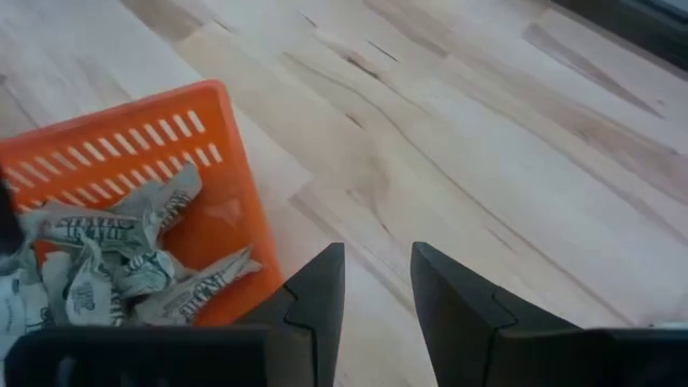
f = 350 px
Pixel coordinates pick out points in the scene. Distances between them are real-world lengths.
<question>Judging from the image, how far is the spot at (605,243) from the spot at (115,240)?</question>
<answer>255 millimetres.</answer>
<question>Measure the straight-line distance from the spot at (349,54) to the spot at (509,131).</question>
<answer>118 millimetres.</answer>
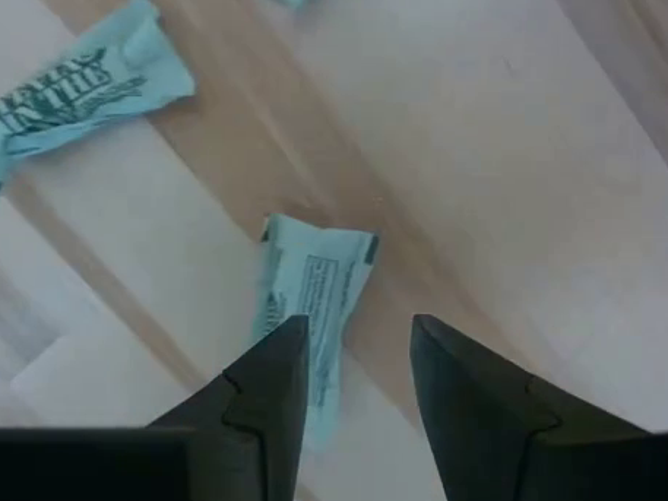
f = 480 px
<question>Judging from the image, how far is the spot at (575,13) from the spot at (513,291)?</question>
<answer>66 millimetres.</answer>
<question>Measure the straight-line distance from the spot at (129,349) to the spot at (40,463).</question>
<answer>105 millimetres.</answer>
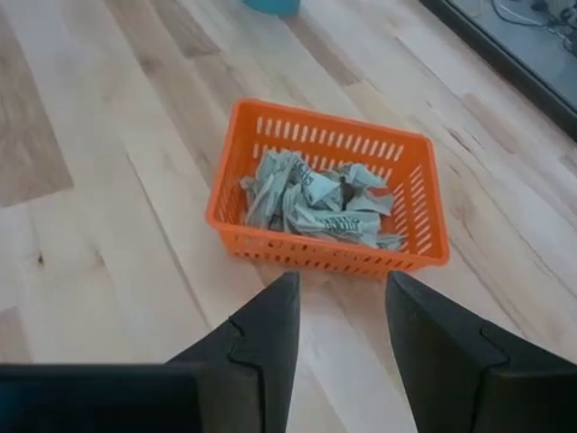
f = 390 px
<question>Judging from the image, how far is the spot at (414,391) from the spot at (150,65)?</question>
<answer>378 millimetres.</answer>
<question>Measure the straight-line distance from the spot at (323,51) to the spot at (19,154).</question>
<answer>311 millimetres.</answer>
